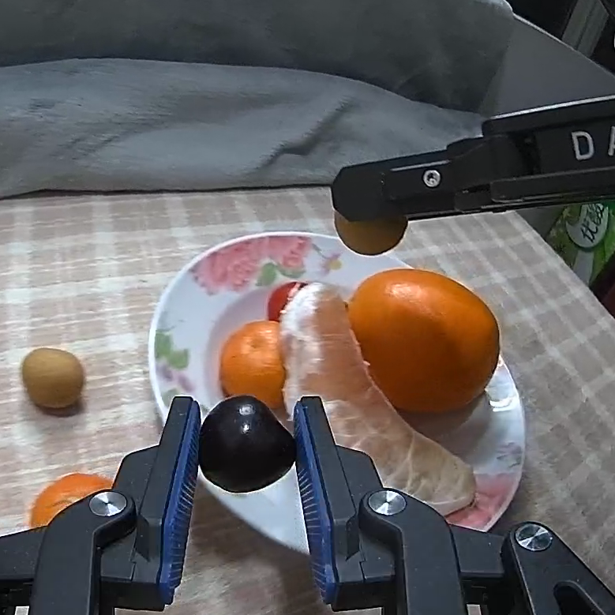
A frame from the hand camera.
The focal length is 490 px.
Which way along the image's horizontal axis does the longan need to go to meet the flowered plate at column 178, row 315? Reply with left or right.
right
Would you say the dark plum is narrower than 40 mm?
yes
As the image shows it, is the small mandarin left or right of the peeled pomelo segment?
left
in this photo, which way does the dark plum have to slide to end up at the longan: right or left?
left
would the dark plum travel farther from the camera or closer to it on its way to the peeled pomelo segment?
farther
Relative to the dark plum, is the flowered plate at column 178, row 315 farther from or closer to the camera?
farther
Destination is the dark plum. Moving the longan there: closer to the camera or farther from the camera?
closer
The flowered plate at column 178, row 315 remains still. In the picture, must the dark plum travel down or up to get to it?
up
